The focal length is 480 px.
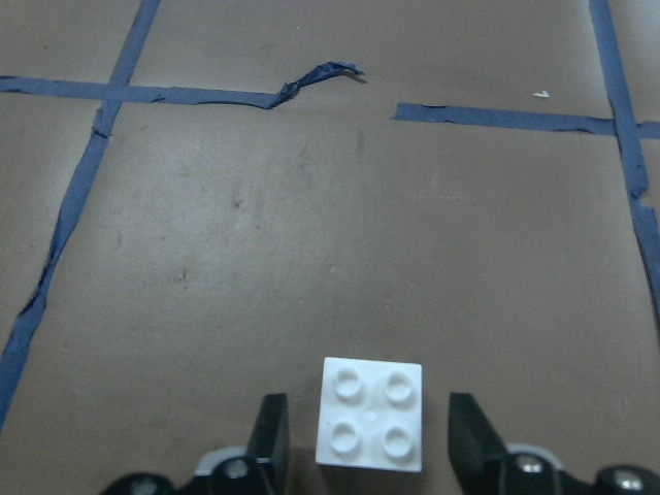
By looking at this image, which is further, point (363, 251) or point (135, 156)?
point (135, 156)

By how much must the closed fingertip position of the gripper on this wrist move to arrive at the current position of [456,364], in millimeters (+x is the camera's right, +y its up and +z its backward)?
(33, 15, -15)

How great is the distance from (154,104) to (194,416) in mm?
147

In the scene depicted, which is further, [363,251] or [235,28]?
[235,28]

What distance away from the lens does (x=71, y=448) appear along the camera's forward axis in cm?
16.5

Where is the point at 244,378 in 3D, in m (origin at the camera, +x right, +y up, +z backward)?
(-0.032, -0.048, -0.174)

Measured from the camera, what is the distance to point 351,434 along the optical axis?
145 mm

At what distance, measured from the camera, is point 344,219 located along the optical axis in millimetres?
202

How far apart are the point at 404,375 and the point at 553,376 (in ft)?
0.197

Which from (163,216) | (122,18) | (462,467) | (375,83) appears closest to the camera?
(462,467)

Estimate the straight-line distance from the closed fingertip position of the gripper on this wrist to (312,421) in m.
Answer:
0.020

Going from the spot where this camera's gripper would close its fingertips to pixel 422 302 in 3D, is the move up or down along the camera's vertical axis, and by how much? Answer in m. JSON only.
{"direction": "up", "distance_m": 0.036}

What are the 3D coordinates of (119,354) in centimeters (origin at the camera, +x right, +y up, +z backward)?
(-7.9, -4.0, -17.9)

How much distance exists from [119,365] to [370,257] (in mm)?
103

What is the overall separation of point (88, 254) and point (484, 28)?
0.723 ft

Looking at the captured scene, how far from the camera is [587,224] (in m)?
0.199

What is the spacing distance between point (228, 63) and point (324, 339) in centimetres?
15.0

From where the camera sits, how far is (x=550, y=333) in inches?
7.05

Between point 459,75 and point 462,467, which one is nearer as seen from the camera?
point 462,467

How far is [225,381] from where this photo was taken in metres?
0.174

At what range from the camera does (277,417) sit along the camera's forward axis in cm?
13.8

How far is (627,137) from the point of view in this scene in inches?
8.53

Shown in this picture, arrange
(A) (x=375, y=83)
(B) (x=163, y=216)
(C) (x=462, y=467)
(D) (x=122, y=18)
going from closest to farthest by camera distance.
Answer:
(C) (x=462, y=467), (B) (x=163, y=216), (A) (x=375, y=83), (D) (x=122, y=18)

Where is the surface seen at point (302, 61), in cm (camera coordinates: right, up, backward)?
(-1.5, 9.4, -24.1)

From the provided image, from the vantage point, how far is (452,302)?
185 millimetres

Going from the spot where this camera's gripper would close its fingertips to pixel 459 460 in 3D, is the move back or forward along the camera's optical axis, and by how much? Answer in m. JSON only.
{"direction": "back", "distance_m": 0.023}

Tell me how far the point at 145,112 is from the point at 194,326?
0.111m
